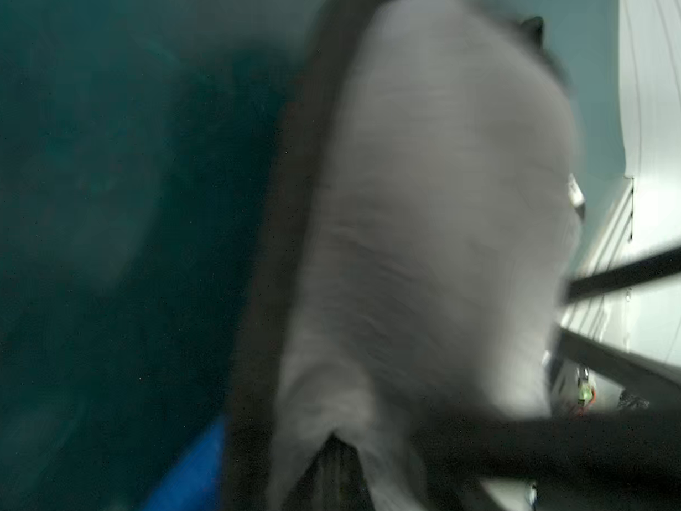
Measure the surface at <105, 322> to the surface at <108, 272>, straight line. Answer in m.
0.010
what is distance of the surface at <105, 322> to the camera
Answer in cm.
7.8
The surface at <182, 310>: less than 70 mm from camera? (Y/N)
N
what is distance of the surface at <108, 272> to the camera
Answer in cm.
7.7
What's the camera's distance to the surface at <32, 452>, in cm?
7.2
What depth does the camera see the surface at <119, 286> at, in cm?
7.8
